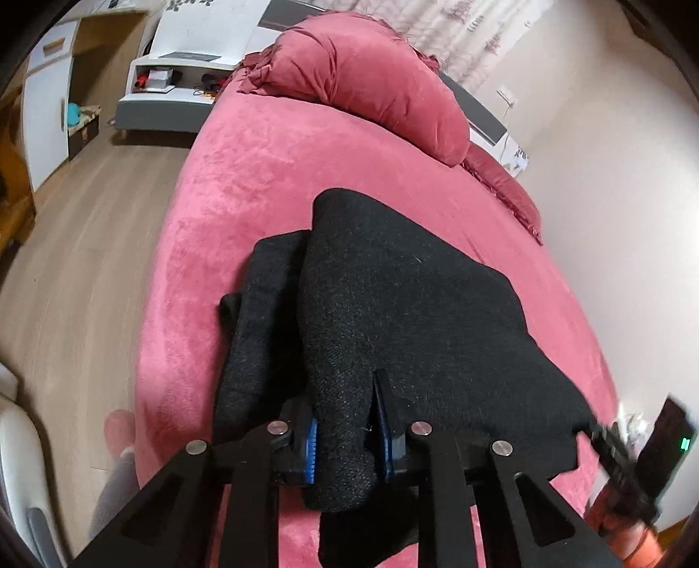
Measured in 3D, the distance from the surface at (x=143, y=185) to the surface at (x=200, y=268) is 98 centimetres.
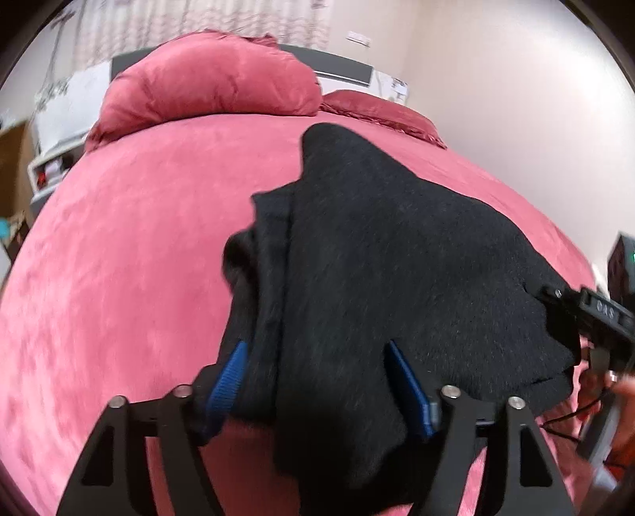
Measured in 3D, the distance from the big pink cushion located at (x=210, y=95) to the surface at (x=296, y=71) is 37 centimetres.
